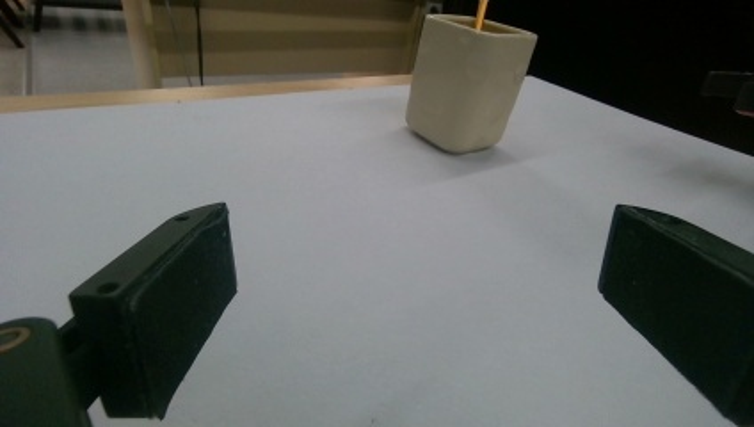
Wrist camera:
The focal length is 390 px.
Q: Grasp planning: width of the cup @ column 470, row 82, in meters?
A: 0.094
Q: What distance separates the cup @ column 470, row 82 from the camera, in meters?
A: 0.321
